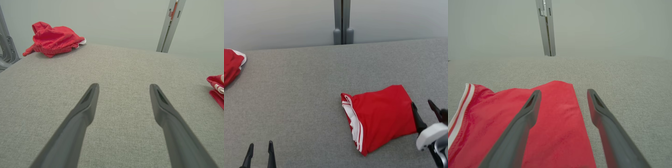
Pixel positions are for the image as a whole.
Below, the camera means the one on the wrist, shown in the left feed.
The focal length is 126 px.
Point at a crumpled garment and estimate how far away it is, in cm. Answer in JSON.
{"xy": [54, 40], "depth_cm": 35.4}
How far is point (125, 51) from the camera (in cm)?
45.6
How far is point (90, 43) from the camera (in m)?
0.499
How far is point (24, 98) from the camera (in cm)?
23.4
